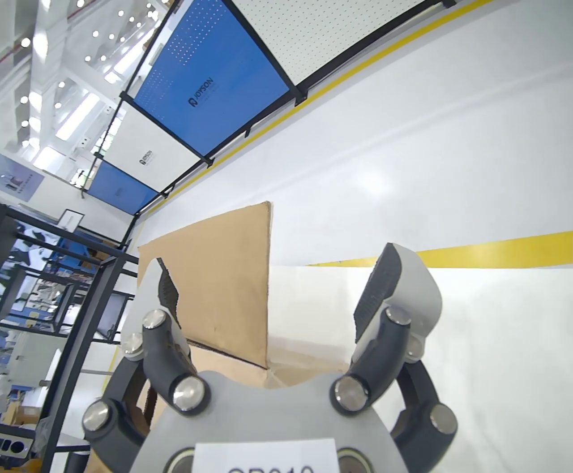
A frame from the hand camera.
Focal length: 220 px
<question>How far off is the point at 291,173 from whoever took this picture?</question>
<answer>Roughly 62 in.</answer>
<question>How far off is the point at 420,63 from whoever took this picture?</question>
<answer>Roughly 49 in.</answer>
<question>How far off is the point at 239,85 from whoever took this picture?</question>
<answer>Roughly 74 in.</answer>
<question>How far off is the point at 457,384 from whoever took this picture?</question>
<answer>Roughly 7 in.</answer>
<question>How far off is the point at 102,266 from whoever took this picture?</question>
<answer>Roughly 36 in.</answer>
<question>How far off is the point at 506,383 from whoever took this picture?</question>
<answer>Roughly 7 in.</answer>
